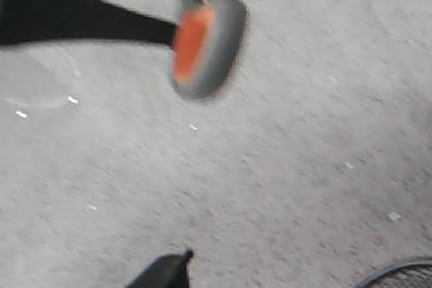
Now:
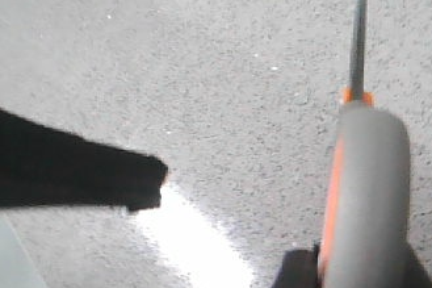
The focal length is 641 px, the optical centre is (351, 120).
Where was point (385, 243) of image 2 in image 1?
moved
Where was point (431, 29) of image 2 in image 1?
[337, 66]
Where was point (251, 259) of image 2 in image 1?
out of view
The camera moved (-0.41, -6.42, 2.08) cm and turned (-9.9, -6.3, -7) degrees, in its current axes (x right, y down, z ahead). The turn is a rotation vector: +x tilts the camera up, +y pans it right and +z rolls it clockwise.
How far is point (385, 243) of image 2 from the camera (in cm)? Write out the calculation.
Same point in image 1: it moved, so can't triangulate
Estimated depth ≈ 8.5 cm
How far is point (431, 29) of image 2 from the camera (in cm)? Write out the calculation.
Same point in image 1: (337, 66)
Lens distortion: small
Corrected for the turn = (337, 66) rotated by (9.9, 6.3, 7) degrees = (422, -46)
Parallax in y = -46 - 29 = -75 px
Pixels from centre = -46 - 120 = -166 px
Depth = (focal length · move down - pixels from centre · move ahead) / parallax = (641 · (-6.42) - (-166) · 2.08) / (-75) = (-4115.22 - (-345.28)) / (-75) = -3769.94 / (-75) = 50.3 cm
